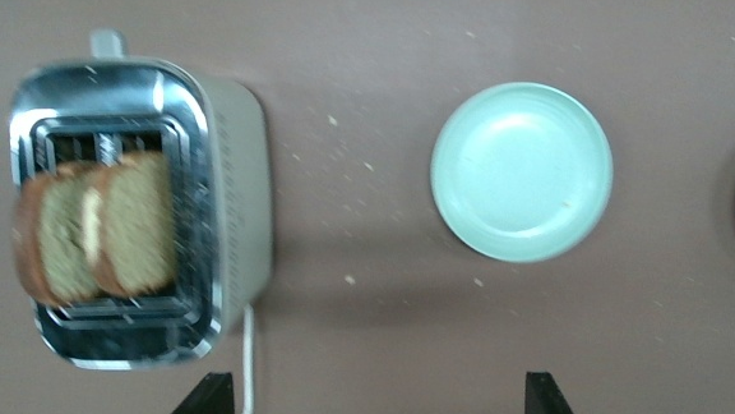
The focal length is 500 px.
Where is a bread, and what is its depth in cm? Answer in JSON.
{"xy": [49, 257], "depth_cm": 35.4}
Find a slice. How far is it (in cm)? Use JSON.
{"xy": [129, 244], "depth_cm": 36.7}
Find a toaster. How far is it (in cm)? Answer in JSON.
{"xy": [97, 107], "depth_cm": 37.4}
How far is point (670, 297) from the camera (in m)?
0.603
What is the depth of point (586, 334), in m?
0.606
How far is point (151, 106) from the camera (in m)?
0.376
